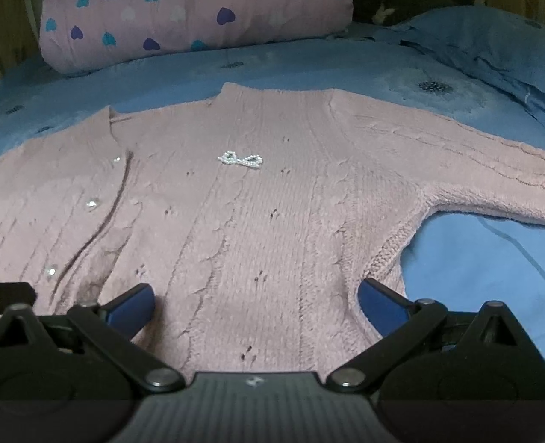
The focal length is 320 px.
Q1. I'm trying to tell which is farther from the camera, the blue bedspread located at column 465, row 270 or the spot at column 517, row 167.
A1. spot at column 517, row 167

Q2. Let me know the depth of the small beaded bow located at column 246, row 161. I need it in cm. Digits only.
A2. 24.2

Q3. dist the spot at column 34, row 229 to the small beaded bow located at column 246, row 161 in cm? Digits only.
A3. 18.2

